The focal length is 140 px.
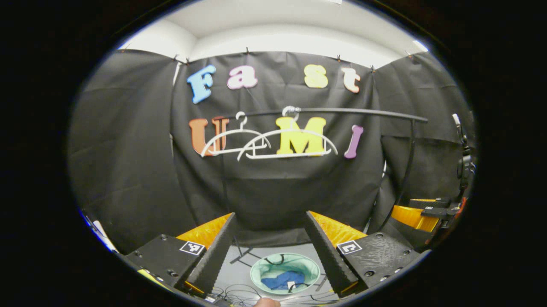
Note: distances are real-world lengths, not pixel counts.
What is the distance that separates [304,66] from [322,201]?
3.895 ft

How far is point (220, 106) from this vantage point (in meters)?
0.850

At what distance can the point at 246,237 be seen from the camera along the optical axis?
1101 millimetres

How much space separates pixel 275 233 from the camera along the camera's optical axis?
3.611 ft

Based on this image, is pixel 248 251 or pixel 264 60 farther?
pixel 248 251

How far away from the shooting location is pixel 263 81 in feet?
2.713

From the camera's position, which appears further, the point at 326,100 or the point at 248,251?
the point at 248,251

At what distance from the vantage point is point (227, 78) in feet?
2.666

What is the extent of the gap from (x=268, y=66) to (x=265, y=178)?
3.105 ft

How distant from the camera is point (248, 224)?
41.29 inches

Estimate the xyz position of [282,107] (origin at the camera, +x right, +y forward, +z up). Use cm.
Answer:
(6.3, 85.9, 36.0)

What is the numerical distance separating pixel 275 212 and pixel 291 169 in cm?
43.4

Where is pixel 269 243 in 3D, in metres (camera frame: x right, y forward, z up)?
(-0.033, 1.104, -1.009)

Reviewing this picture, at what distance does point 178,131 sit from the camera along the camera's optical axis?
2.696ft

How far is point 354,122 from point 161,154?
1360 mm

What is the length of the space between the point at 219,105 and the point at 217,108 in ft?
0.069

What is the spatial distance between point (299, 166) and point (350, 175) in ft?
1.290

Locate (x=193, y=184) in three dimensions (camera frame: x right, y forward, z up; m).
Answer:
(-0.638, 0.948, -0.273)

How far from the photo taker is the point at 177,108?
31.33 inches

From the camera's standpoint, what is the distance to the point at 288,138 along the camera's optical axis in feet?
2.901
